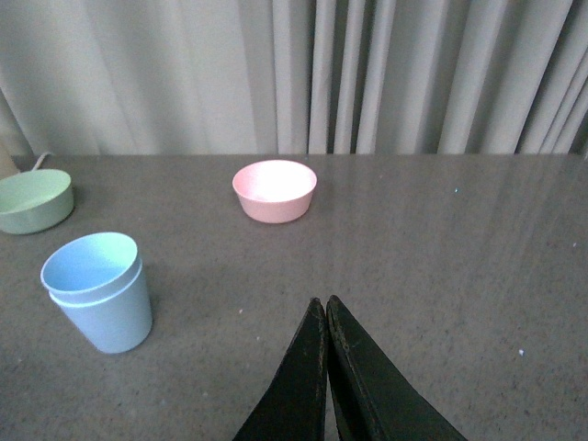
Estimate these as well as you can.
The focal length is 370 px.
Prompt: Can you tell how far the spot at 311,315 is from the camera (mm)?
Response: 89 millimetres

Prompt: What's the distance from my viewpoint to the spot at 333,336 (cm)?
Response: 8.3 centimetres

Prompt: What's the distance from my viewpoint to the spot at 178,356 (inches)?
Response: 13.4 inches

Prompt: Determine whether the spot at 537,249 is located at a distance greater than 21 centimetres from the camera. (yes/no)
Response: yes

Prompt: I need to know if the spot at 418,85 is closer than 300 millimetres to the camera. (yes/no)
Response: no

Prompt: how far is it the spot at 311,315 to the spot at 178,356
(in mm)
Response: 293 millimetres

